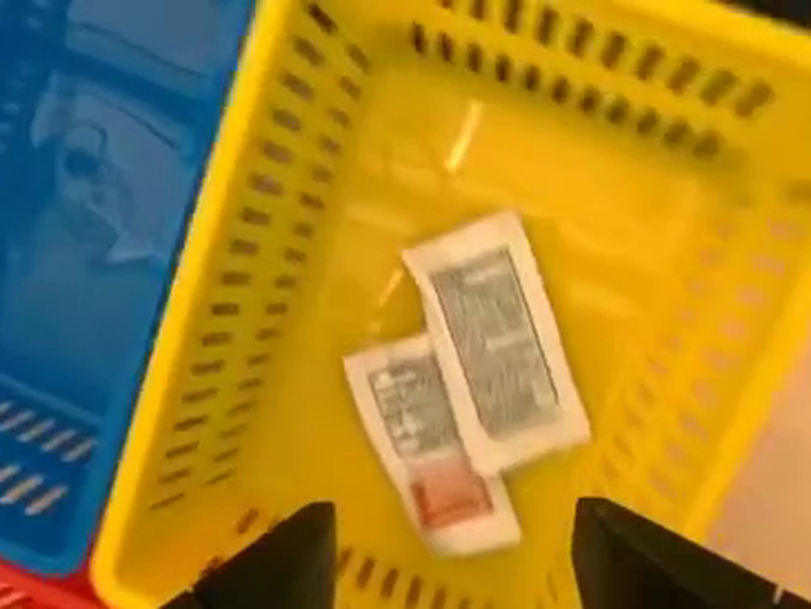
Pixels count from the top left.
Vertical direction in the photo, the thin packet at (521, 418) to the yellow tray at (683, 134): up.
On the horizontal axis of the image, the gripper is positioned relative to the thin packet at (521, 418) on the left.
If the robot picked up the thin packet at (521, 418), it would carry it to the yellow tray at (683, 134) by moving it to the right in the frame.
